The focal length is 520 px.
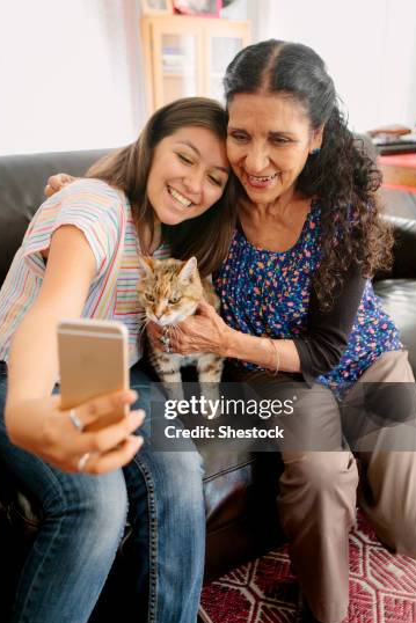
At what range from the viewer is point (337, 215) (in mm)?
1137

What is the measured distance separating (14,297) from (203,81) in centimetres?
318

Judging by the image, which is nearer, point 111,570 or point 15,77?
point 111,570

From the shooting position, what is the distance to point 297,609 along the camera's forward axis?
1172 mm

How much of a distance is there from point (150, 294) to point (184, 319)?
3.9 inches

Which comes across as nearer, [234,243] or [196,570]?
[196,570]

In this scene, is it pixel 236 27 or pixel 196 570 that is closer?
pixel 196 570

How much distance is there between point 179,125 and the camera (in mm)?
1087

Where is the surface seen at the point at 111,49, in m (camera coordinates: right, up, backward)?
(-0.66, 1.81, -3.50)

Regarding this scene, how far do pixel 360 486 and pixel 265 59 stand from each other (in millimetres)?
948

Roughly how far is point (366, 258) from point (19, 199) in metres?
1.00

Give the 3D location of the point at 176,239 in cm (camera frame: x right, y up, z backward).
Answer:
(-8, 19, -131)

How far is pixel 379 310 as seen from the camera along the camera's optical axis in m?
1.29

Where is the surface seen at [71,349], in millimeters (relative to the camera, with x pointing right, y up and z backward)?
(-132, -36, -500)

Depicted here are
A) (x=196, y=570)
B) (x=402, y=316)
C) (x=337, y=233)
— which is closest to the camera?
(x=196, y=570)

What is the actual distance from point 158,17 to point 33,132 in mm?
1140

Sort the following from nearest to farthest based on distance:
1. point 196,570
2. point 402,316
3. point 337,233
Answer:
point 196,570, point 337,233, point 402,316

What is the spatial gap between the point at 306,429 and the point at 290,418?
4 cm

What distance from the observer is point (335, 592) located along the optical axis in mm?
1027

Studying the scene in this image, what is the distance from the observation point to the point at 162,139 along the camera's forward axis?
110 centimetres

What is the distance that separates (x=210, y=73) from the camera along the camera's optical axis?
3.78 meters

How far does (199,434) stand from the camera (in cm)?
113

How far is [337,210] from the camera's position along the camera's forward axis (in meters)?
1.14
